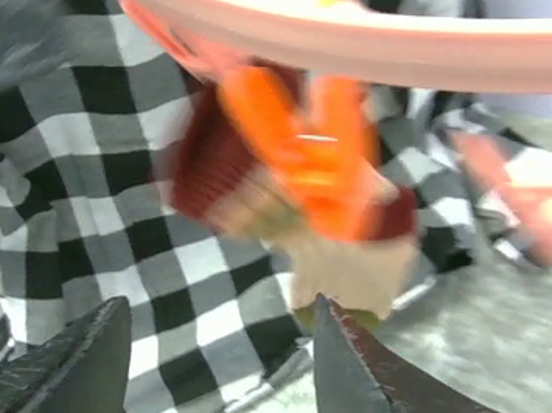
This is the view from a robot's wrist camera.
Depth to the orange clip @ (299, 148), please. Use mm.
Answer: 176
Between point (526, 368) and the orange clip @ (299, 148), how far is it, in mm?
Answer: 356
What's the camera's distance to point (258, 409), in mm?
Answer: 475
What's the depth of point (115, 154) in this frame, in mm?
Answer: 481
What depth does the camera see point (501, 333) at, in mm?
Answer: 473
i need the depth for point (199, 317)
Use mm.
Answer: 525
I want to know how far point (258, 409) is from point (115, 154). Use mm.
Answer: 231
